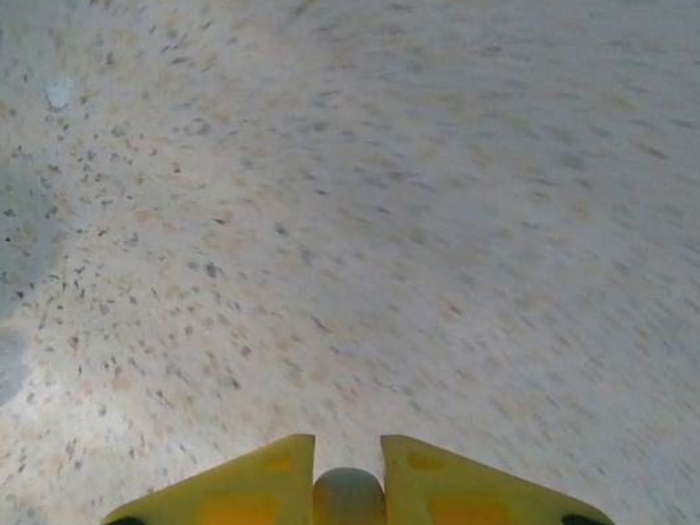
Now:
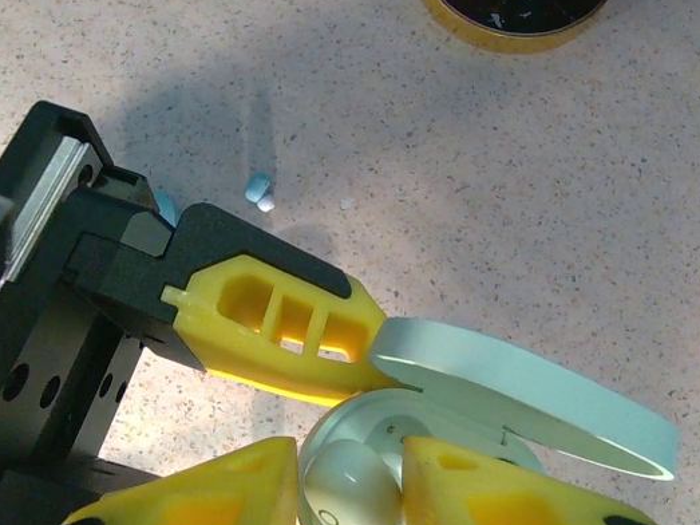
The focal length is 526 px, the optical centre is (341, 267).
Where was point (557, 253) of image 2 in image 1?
[536, 113]
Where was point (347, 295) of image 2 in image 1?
moved
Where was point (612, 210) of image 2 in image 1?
out of view
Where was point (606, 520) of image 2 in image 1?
on the gripper
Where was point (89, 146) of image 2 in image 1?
moved
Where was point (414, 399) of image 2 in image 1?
moved
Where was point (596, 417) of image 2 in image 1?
moved
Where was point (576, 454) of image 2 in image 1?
moved
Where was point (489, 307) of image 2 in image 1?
[407, 258]
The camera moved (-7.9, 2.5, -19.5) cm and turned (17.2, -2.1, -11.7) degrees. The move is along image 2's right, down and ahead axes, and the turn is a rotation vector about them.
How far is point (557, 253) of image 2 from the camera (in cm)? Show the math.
Match in image 1: (536, 113)
Lens distortion: small
With the camera's turn undone = (536, 113) rotated by (-17.2, 2.1, 11.7) degrees = (563, 317)
Shift in y = 317 - 253 = 64 px
Pixels from centre = 317 - 267 = 50 px
Depth = (focal length * move down - pixels from centre * move ahead) / shift = (526 * 2.5 - 50 * (-19.5)) / 64 = (1315 - (-975)) / 64 = 2290 / 64 = 35.8 cm
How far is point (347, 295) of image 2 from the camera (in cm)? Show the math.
Match in image 1: it moved, so can't triangulate
Estimated depth: about 11.5 cm
